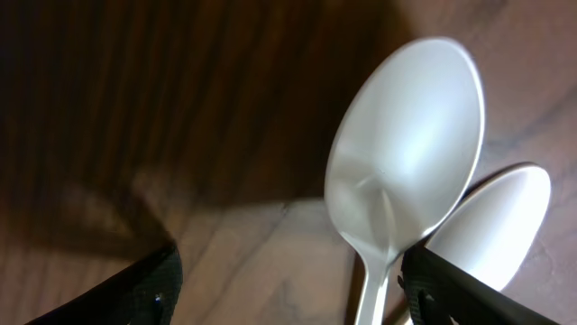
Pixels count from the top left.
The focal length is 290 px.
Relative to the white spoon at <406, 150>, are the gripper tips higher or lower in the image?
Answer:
lower
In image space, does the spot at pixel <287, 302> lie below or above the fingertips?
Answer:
below
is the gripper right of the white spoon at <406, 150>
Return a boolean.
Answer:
false
